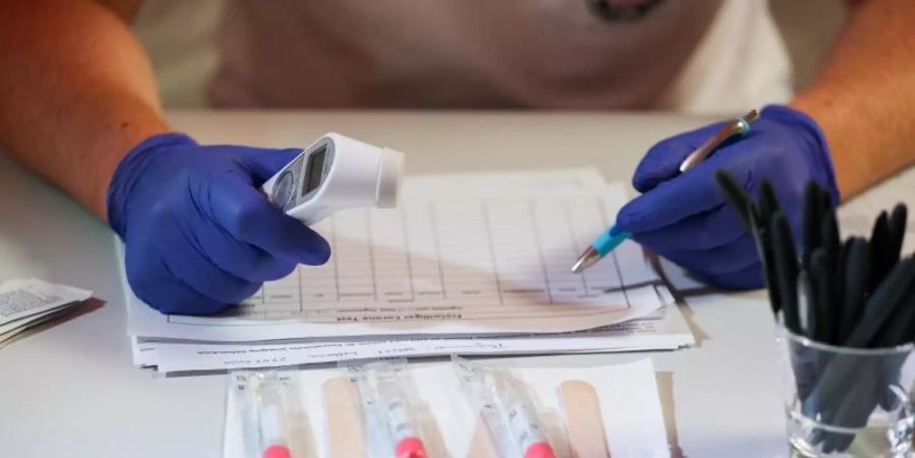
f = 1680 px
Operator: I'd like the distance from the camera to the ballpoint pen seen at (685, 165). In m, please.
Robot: 0.915 metres.
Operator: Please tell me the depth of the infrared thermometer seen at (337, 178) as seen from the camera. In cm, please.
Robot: 78.4 centimetres.
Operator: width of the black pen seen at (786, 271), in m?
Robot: 0.009 metres.
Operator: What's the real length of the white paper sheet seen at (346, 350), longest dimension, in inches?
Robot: 11.2 inches.
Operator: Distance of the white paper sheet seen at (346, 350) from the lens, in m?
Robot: 0.859 metres.
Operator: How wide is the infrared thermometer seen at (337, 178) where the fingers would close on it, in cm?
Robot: 3.6 centimetres.
